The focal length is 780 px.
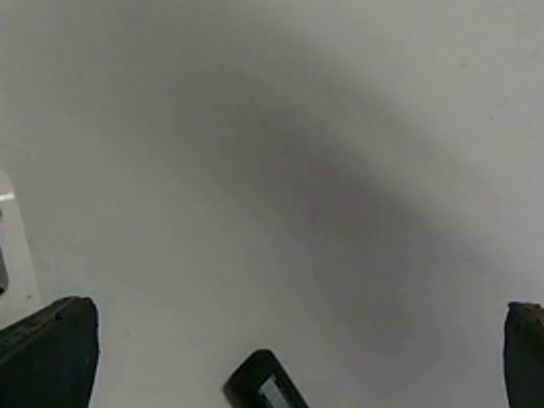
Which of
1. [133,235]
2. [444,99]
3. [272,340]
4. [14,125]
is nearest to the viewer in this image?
[14,125]

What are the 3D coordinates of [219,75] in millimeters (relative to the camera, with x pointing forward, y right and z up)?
(293, -19, 48)

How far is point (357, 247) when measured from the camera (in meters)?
0.360

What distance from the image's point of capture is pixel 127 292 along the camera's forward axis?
0.280 m

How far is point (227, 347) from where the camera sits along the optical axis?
316mm

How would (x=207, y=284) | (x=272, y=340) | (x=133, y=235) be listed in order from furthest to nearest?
(x=272, y=340) → (x=207, y=284) → (x=133, y=235)

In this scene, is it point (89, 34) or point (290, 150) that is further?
point (290, 150)

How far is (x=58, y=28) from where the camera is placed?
24.9 cm

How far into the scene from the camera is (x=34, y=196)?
0.826 ft

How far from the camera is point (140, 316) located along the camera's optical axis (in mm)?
285

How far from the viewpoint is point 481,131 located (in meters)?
0.413

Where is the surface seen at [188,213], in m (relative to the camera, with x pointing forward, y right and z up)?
(0.292, -0.031, -0.004)

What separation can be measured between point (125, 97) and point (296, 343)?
13.7 centimetres

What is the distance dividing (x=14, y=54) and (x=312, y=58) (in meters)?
0.126

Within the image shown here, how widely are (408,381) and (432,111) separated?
14.2 cm

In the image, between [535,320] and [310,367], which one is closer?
[535,320]

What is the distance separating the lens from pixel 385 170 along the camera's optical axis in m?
0.365

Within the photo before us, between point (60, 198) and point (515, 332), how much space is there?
16.8 cm

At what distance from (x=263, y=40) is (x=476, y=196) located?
0.174m

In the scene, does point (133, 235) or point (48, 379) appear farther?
point (133, 235)

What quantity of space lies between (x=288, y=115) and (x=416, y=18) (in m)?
0.091

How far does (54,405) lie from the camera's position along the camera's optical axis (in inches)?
5.08

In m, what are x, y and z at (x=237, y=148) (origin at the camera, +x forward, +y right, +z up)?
(0.303, -0.013, 0.021)
